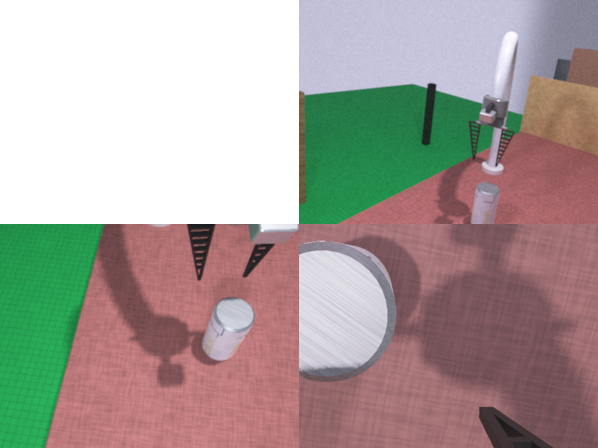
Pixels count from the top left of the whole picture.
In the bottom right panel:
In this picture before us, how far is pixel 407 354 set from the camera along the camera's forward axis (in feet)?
1.07

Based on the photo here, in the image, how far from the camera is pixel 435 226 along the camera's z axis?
1.024 ft

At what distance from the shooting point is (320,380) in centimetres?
20.2

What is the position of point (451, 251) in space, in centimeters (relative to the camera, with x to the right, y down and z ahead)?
(0.2, -6.1, 31.7)

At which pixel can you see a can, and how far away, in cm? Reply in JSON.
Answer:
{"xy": [325, 310], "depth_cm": 19.3}

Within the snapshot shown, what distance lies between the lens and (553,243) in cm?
32.7

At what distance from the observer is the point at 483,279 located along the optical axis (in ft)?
1.06

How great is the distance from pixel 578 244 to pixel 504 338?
85mm

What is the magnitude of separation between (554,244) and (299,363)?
21.1 cm

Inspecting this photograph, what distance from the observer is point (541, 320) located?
33.7cm

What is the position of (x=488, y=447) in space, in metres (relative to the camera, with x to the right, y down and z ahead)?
(0.032, 0.090, 0.351)

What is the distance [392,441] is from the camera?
1.112ft

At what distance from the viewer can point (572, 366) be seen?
348 mm
